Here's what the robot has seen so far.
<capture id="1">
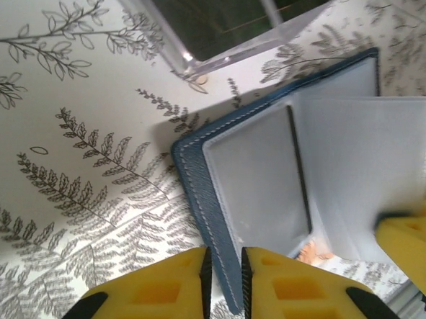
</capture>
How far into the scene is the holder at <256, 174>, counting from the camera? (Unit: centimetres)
14.9 centimetres
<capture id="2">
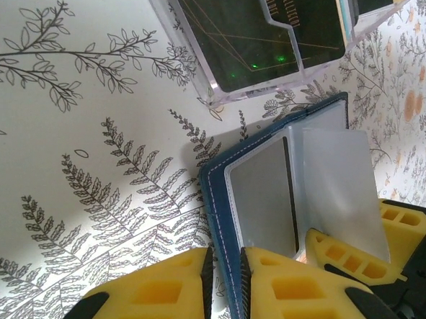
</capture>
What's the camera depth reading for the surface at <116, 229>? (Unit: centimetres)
11.7 centimetres
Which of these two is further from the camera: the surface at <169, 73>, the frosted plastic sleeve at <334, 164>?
The frosted plastic sleeve at <334, 164>
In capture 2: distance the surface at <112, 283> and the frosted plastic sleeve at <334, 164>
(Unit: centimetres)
14.3 centimetres
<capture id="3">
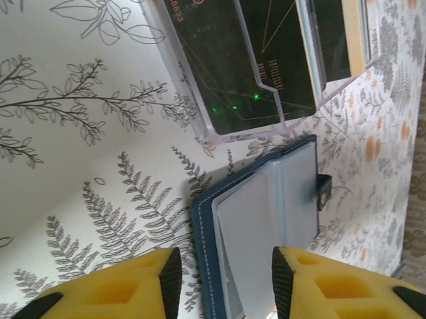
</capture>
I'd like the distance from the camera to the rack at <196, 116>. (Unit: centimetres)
15.4 centimetres
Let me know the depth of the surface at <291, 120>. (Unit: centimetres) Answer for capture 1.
15.5 centimetres
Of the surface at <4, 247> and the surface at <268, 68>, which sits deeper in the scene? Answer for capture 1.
The surface at <268, 68>
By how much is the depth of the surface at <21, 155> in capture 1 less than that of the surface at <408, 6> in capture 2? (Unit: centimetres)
19.3 centimetres
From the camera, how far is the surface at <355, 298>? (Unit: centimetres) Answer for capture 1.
5.8 centimetres
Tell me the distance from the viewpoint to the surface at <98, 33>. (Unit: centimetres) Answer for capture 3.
11.5 centimetres
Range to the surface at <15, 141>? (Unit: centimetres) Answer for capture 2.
9.1 centimetres
